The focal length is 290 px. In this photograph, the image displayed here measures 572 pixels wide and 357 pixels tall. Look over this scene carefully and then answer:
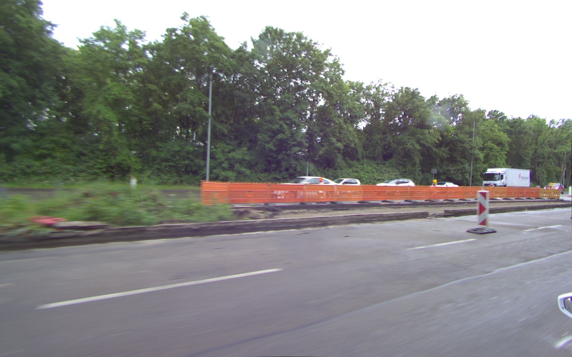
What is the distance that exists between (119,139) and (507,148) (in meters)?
66.5

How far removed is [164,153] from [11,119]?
11.1 meters

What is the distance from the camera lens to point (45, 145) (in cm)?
2218

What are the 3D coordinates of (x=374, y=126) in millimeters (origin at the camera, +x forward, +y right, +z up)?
(40248, 11821, 7169)

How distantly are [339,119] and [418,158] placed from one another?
62.7 feet

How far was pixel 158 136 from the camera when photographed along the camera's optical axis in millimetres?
28983

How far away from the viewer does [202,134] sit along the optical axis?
28429 mm

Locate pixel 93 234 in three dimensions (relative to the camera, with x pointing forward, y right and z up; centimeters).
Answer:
(700, -464, -125)

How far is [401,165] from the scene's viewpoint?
40255 millimetres

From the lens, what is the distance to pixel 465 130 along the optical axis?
43.0m

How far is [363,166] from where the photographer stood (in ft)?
123

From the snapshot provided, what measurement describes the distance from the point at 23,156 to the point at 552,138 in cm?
8068

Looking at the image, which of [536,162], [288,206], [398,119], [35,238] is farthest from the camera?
[536,162]

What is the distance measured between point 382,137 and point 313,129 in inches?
564

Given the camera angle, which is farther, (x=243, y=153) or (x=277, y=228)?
(x=243, y=153)

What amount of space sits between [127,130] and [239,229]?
87.0 feet

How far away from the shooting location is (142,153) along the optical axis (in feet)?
90.4

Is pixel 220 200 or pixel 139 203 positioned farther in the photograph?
pixel 220 200

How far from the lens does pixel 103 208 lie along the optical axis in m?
7.42

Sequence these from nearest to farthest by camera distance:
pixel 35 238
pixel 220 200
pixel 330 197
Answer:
pixel 35 238, pixel 220 200, pixel 330 197

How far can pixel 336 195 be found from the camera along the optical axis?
675 inches

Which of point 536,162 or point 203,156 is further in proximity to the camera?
point 536,162

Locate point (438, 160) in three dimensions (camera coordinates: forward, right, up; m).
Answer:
(46.69, 23.94, 3.14)
